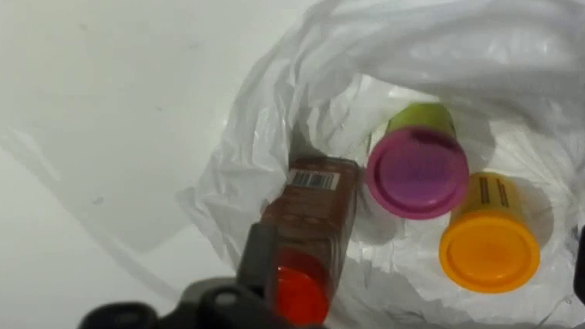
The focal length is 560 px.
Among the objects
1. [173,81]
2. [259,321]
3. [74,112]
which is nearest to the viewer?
[259,321]

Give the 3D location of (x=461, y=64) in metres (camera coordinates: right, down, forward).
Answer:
(0.079, -0.047, 0.259)

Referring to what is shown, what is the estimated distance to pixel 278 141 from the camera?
299 mm

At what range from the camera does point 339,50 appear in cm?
26.3

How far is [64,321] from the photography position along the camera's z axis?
0.494m

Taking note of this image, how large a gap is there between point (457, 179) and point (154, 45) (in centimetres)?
19.0

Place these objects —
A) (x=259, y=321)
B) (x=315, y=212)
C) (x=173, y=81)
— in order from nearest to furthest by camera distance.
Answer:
(x=259, y=321)
(x=315, y=212)
(x=173, y=81)

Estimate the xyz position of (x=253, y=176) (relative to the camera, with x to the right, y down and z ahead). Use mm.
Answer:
(-21, 7, 314)

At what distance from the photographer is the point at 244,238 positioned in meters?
0.317

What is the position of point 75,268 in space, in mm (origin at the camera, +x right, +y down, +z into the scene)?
(-171, 83, 455)

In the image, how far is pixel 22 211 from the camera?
435 millimetres

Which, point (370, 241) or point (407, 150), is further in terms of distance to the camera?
point (370, 241)

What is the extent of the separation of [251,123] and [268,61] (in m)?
0.037

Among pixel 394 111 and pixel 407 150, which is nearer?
pixel 407 150

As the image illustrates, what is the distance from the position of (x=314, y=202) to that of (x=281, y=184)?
22 mm

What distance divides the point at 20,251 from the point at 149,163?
0.159 metres

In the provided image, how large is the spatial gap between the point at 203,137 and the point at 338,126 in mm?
92

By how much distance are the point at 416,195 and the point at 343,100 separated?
69 millimetres

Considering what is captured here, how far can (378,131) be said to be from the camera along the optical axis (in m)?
0.321

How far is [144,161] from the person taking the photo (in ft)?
1.255

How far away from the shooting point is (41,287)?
1.567ft

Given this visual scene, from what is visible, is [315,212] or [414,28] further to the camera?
[315,212]

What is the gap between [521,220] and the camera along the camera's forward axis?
0.279 m
